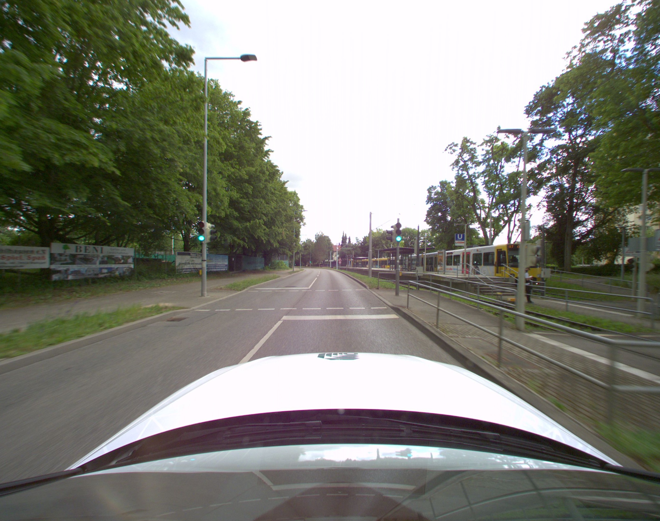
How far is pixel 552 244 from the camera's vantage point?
3095 cm

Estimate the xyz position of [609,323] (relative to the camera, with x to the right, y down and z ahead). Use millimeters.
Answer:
(8435, 1961, 7570)

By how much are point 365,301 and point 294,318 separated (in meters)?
3.48

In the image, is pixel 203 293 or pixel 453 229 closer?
pixel 203 293

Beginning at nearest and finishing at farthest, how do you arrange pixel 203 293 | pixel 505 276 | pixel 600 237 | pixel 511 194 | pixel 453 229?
pixel 203 293
pixel 505 276
pixel 511 194
pixel 600 237
pixel 453 229

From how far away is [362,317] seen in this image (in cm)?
675

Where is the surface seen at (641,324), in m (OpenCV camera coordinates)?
(9.29, 1.97, 7.49)

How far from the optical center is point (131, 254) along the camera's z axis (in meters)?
13.7

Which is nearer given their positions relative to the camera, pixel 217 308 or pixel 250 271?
pixel 217 308

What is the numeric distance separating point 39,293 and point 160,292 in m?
3.57

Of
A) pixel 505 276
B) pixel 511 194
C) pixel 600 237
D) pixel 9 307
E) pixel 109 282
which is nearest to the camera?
pixel 9 307

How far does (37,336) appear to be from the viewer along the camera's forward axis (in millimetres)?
4459

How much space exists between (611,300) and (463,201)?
27426 mm

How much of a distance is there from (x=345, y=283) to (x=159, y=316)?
12.4 metres

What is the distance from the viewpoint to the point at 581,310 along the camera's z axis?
9.90 metres

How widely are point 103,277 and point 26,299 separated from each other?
182 inches

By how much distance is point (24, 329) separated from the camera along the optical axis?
4.89 metres

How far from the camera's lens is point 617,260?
244 ft

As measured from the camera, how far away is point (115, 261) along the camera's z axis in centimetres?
1271

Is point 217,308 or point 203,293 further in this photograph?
point 203,293

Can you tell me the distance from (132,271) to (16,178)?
9075mm

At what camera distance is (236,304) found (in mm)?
9389

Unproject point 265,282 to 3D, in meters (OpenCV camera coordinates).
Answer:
(-5.07, 1.70, 18.12)
